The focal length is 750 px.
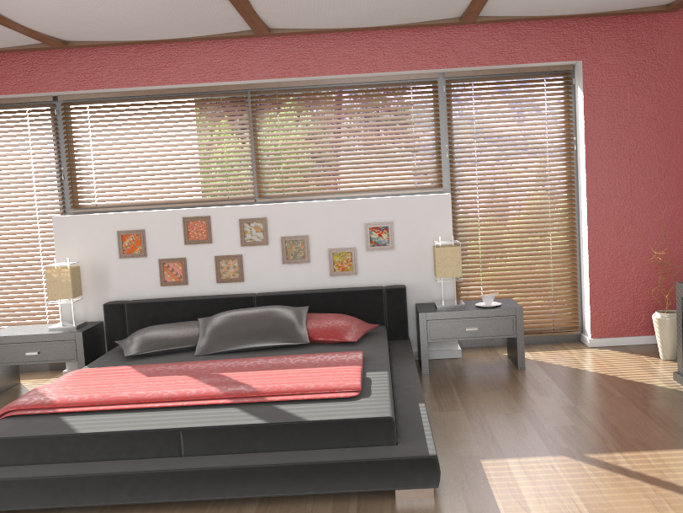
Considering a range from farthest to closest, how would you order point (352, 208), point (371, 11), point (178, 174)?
point (178, 174)
point (352, 208)
point (371, 11)

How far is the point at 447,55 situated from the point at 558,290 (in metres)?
1.95

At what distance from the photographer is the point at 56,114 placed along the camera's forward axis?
573 centimetres

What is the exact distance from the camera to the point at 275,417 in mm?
3284

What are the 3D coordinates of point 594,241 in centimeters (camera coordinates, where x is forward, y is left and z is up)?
(544, -186, 11)

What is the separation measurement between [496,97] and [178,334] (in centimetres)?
287

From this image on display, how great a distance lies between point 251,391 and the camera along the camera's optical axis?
3576 millimetres

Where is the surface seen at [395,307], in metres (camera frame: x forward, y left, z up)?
(5.26, -0.38, -0.36)

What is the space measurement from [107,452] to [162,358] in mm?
1417

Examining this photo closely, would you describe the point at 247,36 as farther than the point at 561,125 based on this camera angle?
No

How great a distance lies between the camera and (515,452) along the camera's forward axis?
11.5 ft

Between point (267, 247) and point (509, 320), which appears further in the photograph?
point (267, 247)

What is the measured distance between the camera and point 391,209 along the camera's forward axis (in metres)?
5.38

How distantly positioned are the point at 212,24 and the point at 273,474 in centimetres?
288

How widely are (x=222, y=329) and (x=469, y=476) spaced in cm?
201

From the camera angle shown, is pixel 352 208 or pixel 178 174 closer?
pixel 352 208

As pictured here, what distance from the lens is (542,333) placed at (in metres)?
5.69

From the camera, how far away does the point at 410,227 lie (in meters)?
5.39

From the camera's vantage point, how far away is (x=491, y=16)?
16.5 feet

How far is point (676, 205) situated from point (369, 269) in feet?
7.55

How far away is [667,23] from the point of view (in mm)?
5270

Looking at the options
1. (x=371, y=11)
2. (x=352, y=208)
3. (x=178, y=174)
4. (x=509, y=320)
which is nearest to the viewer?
(x=371, y=11)

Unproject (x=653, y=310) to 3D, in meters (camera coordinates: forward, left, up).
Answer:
(5.47, -2.32, -0.40)
